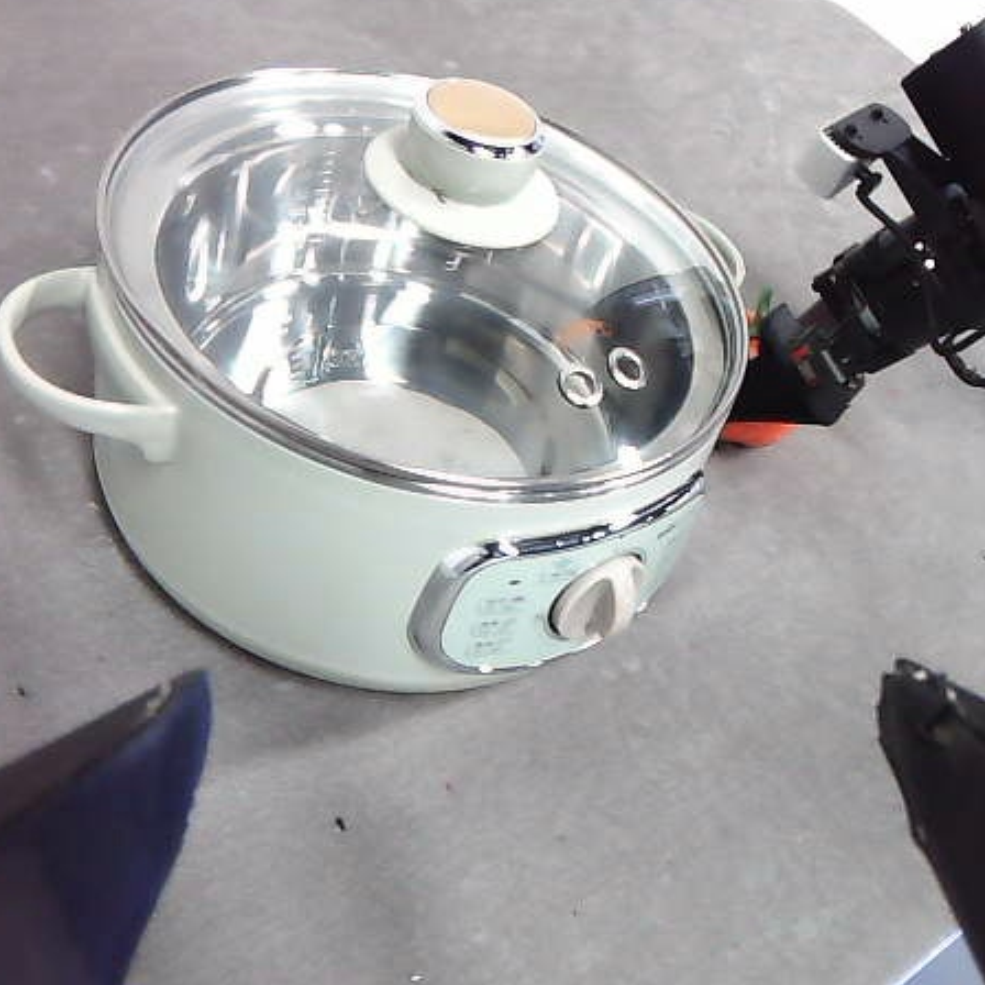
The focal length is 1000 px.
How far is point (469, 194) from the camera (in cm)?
33.9
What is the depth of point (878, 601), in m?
0.52
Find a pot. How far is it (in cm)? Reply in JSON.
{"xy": [418, 357], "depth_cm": 49.6}
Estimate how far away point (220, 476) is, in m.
0.32
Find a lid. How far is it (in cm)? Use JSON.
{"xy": [530, 341], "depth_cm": 47.0}
